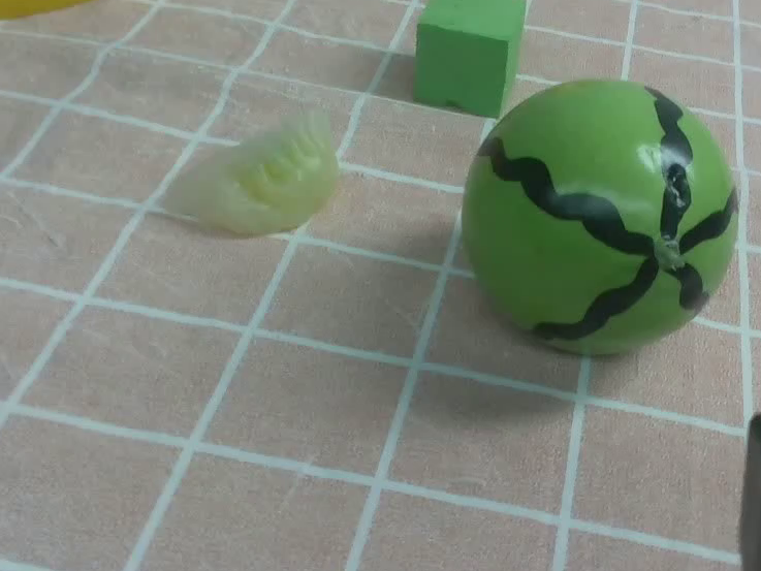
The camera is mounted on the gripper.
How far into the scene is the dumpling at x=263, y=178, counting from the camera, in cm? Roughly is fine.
The distance between the lens and the dumpling at x=263, y=178 is 29 cm.
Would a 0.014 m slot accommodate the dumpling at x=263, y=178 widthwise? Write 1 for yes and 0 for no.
0
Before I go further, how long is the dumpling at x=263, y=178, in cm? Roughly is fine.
The longest visible dimension of the dumpling at x=263, y=178 is 5 cm.
